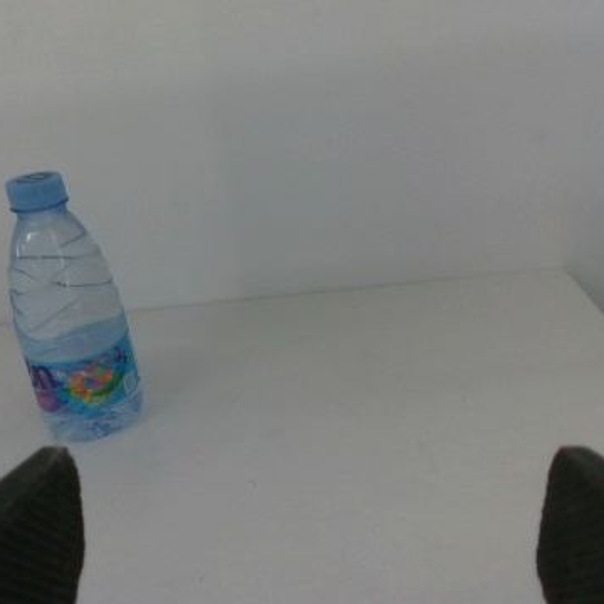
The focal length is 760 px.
**sideways offset the bottle vs gripper
Don't use digits.**
five inches left

**Range to the bottle? Don't use digits.**
eighteen inches

